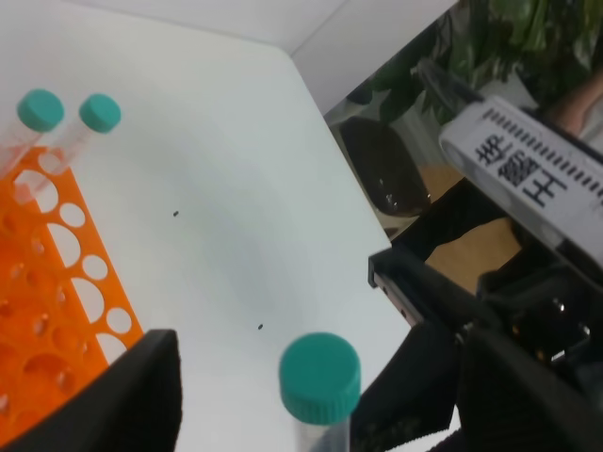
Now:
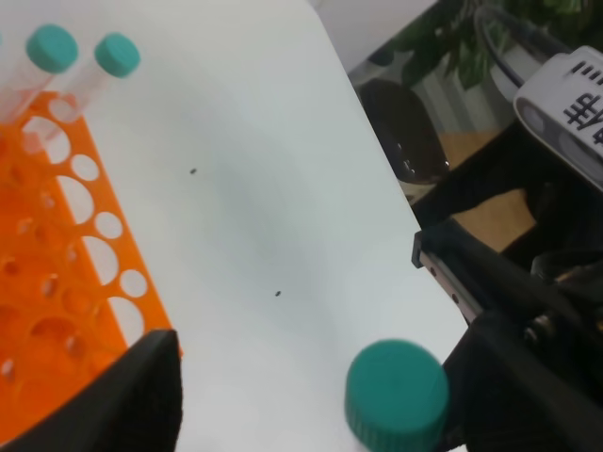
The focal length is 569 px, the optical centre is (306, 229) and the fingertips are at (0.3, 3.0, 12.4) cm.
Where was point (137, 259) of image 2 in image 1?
[121, 298]
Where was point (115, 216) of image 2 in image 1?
[101, 258]
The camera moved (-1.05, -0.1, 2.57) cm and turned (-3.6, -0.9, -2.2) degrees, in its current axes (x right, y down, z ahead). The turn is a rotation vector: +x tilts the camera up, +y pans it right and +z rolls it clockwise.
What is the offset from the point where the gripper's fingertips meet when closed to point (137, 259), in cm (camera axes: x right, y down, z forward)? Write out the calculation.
Same point in image 1: (121, 298)
Lens distortion: small
With the camera's turn undone = (121, 298) rotated by (3.6, 0.9, 2.2) degrees = (130, 255)
Disparity in x = 130 - 137 = -7 px, too small to triangulate
Depth by eye ≈ 35.1 cm
Right of the camera = (x - centre x) × depth / focal length = (137 - 306) × 35.1 / 569 = -10.4 cm
Down from the camera = (y - centre y) × depth / focal length = (259 - 229) × 35.1 / 569 = 1.9 cm
From the fingertips = (right, down, depth) - fingertips = (-10.4, 1.9, 35.1) - (0.3, 3.0, 12.4) = (-10.7, -1.1, 22.7) cm
Between the fingers? no
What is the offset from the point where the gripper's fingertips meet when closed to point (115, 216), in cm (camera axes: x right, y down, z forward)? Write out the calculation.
Same point in image 1: (101, 258)
Lens distortion: small
With the camera's turn undone = (101, 258) rotated by (3.6, 0.9, 2.2) degrees = (111, 215)
Disparity in x = 111 - 115 = -4 px, too small to triangulate
Depth by eye ≈ 35.5 cm
Right of the camera = (x - centre x) × depth / focal length = (115 - 306) × 35.5 / 569 = -11.9 cm
Down from the camera = (y - centre y) × depth / focal length = (216 - 229) × 35.5 / 569 = -0.8 cm
From the fingertips = (right, down, depth) - fingertips = (-11.9, -0.8, 35.5) - (0.3, 3.0, 12.4) = (-12.2, -3.8, 23.1) cm
Between the fingers? no
